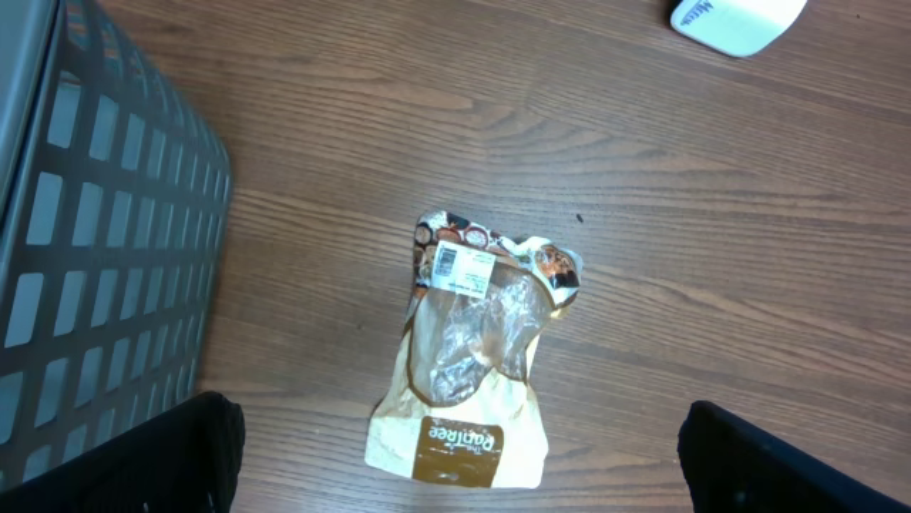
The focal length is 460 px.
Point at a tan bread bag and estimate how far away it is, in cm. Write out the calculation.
Pixel: (457, 429)
Endpoints: (447, 483), (505, 238)
Size in pixels = √((505 - 447)² + (483 - 238)²) = 252 px
Real size ≈ 21.0 cm
Depth = focal length × real size / size in pixels = 460 × 21.0 / 252 = 38.3 cm
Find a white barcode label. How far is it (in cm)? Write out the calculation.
Pixel: (463, 264)
Endpoints: (434, 262), (489, 277)
Size in pixels = √((489 - 434)² + (277 - 262)²) = 57 px
Real size ≈ 4.7 cm
Depth = focal length × real size / size in pixels = 460 × 4.7 / 57 = 37.9 cm
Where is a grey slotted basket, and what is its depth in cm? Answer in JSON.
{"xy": [116, 170], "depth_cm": 20.6}
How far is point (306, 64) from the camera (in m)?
0.397
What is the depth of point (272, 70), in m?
0.394
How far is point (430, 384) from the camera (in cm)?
37.7
